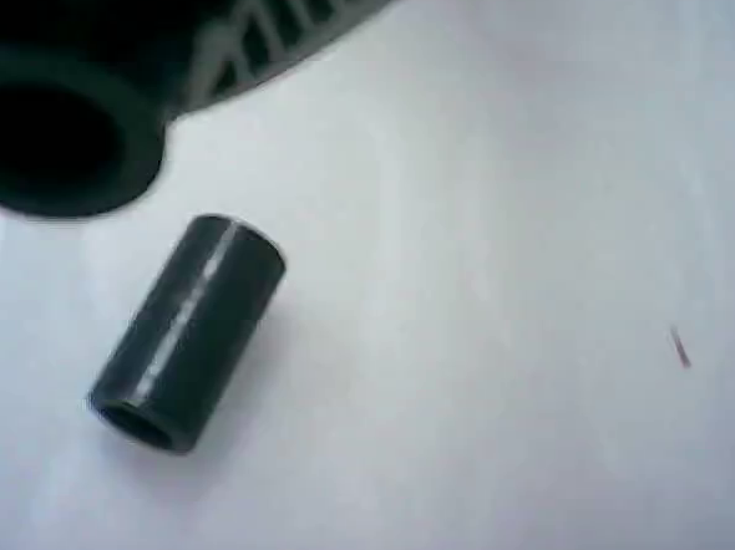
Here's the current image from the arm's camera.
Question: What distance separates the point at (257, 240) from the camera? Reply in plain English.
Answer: Measured from the camera, the point at (257, 240) is 3.4 inches away.

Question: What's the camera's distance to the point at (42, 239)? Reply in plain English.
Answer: Looking through the camera, the point at (42, 239) is about 3.9 inches away.

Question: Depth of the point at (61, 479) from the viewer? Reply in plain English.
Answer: The distance between the lens and the point at (61, 479) is 3.3 inches.

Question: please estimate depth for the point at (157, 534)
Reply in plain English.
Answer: Relative to the camera, the point at (157, 534) sits at a depth of 3.3 inches.

